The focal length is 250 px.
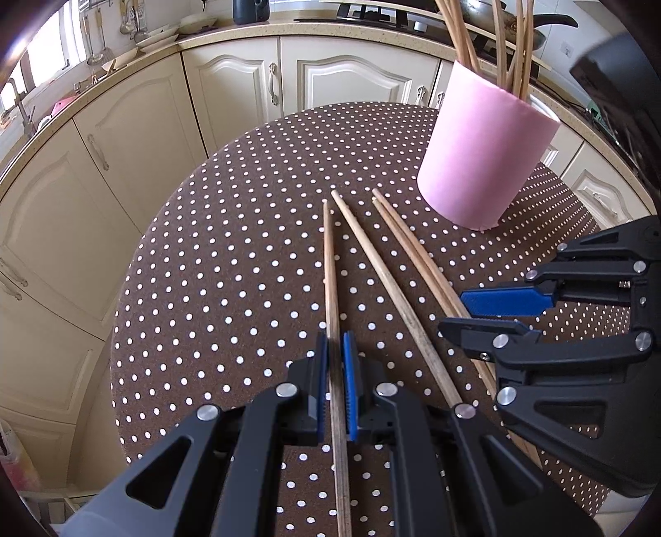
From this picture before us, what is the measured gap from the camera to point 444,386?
11.8 centimetres

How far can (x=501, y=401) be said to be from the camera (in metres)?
0.07

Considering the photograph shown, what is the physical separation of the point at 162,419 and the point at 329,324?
11.2cm

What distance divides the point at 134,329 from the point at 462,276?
0.22 metres

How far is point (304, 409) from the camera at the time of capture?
0.07m

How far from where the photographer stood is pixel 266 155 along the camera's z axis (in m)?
0.20

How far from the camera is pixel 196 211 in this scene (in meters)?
0.17

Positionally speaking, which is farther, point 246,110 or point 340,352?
point 246,110

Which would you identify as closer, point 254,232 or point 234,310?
point 234,310

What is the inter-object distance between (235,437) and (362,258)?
0.12m

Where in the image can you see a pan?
(510,24)

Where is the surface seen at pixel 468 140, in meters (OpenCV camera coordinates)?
(0.083, -0.083, 0.123)

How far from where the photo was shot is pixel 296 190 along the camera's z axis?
0.602 ft

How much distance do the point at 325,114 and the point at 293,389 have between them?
0.924ft

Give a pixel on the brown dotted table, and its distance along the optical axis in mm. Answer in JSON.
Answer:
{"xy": [227, 269], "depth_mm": 148}

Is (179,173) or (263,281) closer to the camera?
(263,281)

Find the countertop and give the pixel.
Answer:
(173, 37)

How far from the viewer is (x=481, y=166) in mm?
129

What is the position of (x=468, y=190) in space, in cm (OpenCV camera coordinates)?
(9.3, -5.9, 14.9)

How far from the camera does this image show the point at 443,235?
0.17 m
